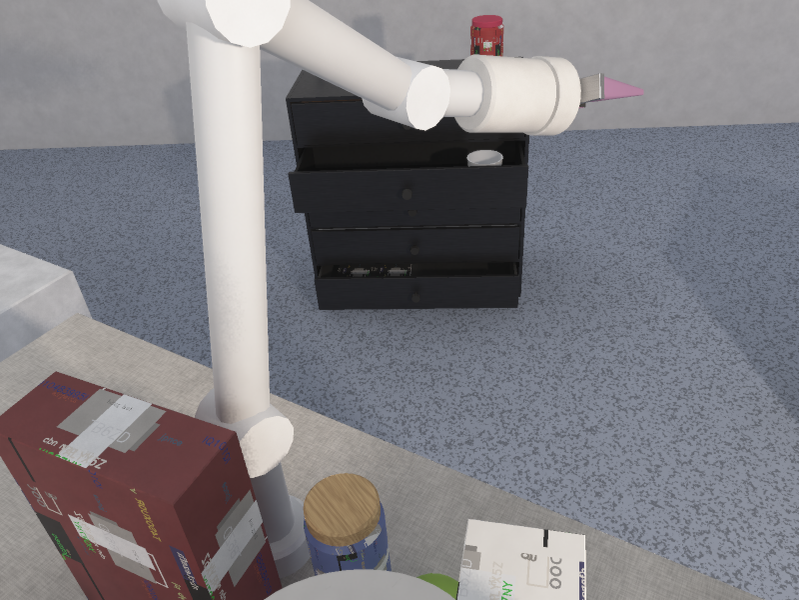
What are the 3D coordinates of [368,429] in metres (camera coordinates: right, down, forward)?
(-0.078, 0.321, 1.664)

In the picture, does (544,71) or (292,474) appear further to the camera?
(292,474)

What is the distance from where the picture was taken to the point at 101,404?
44.7cm

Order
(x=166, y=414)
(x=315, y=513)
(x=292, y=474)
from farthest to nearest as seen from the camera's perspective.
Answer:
(x=292, y=474), (x=315, y=513), (x=166, y=414)

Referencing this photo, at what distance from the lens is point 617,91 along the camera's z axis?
0.64 meters

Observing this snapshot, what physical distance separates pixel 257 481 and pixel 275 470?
17mm

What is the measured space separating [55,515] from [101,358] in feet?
1.34

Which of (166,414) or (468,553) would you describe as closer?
(468,553)

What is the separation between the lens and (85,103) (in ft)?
10.39

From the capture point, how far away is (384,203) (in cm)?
173.7

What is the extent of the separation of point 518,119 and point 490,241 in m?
1.34

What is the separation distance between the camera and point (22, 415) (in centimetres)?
44.4

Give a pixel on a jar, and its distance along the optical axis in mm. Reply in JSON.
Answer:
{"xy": [346, 525], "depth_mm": 471}

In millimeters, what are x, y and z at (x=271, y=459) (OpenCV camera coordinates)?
(-98, 122, 514)

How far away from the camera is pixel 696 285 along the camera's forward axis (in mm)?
2062

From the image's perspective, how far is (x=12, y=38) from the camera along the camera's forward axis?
9.874 feet

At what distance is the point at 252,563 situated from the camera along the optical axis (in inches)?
18.61

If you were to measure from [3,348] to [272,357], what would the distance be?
2.214 ft
